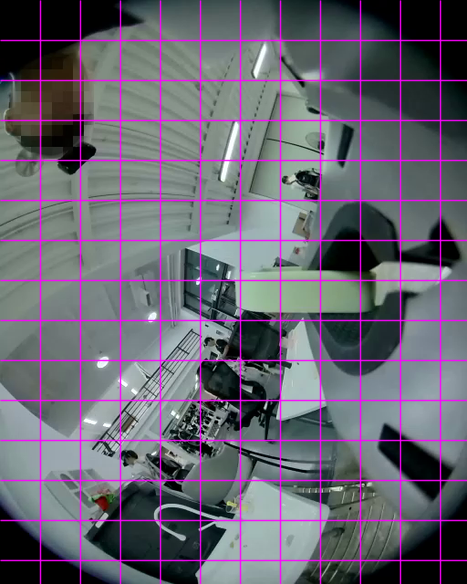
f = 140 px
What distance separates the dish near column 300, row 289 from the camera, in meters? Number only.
0.07
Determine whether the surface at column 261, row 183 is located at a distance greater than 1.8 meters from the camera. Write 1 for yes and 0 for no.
1
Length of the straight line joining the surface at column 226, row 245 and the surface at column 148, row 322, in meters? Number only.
5.29
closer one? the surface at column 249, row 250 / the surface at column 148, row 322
surface at column 249, row 250
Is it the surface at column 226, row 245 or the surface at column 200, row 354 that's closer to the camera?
surface at column 226, row 245
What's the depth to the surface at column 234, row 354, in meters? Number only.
2.75
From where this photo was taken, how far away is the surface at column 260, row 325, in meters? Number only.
1.67
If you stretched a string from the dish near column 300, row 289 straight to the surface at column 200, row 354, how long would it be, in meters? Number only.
7.17
